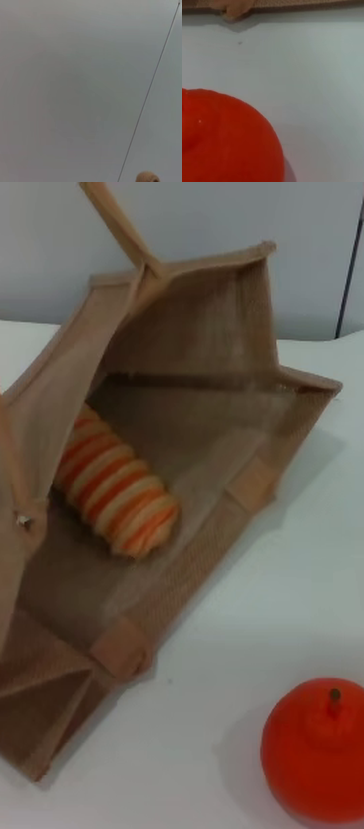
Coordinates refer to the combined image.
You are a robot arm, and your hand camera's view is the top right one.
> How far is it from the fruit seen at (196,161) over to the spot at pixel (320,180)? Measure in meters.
0.086 meters
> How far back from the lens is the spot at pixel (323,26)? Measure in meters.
0.328 meters
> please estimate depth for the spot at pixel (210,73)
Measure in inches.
12.9 inches
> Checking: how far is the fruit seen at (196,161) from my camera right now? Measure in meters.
0.206 meters
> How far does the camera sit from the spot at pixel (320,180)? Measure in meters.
0.259 meters
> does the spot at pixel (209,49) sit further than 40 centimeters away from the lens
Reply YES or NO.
NO
